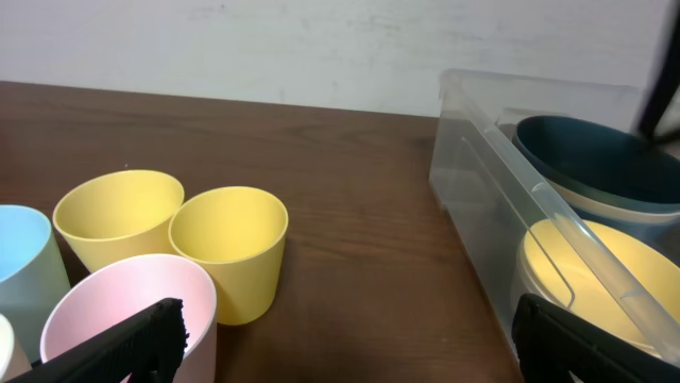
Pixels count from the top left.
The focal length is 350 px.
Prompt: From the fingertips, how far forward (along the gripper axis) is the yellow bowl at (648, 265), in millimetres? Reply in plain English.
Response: The fingertips would come level with the yellow bowl at (648, 265) after a forward move of 146 mm.

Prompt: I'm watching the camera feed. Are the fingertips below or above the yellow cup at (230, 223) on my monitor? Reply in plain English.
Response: In the image, the fingertips are below the yellow cup at (230, 223).

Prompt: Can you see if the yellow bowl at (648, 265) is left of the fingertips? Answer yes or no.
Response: no

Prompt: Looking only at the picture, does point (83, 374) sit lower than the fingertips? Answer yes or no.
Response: Yes.

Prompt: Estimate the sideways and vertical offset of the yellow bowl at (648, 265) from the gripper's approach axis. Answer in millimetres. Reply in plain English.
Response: In the gripper's frame, pointing the fingers straight at the yellow bowl at (648, 265) calls for a shift of 241 mm to the right and 98 mm down.

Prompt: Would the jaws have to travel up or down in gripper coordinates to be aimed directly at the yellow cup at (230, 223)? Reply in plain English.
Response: In the end effector's frame, the vertical direction toward the yellow cup at (230, 223) is down.

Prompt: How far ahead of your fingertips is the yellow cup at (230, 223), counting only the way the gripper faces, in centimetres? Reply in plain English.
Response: The along-axis distance from the fingertips to the yellow cup at (230, 223) works out to 16.4 cm.

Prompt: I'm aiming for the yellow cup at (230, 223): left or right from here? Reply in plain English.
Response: In the photo, the yellow cup at (230, 223) is found to the left of the gripper.

